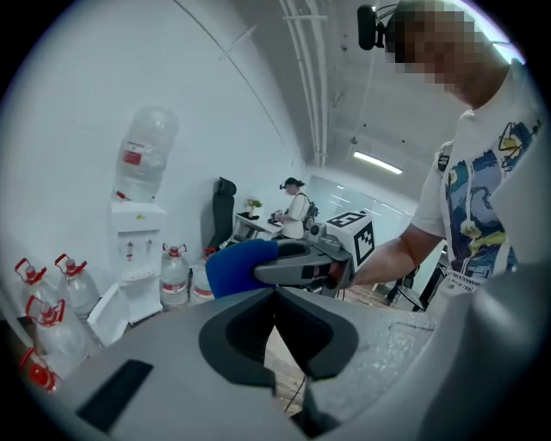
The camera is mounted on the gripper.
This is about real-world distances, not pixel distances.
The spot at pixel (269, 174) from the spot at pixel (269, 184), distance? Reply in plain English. I'd say 0.22 m.
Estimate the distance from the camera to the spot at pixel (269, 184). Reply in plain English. 2.33 m from the camera.
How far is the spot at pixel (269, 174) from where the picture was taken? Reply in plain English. Roughly 2.16 m from the viewpoint.
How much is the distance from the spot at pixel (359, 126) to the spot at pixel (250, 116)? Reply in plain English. ~2.73 m
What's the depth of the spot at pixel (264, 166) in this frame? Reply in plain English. Estimated at 1.96 m.
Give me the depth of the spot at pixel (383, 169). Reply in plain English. About 3.06 m from the camera.
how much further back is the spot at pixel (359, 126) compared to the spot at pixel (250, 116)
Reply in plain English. Estimated 1.10 m.
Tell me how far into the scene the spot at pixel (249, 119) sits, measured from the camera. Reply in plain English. Somewhere near 1.25 m.
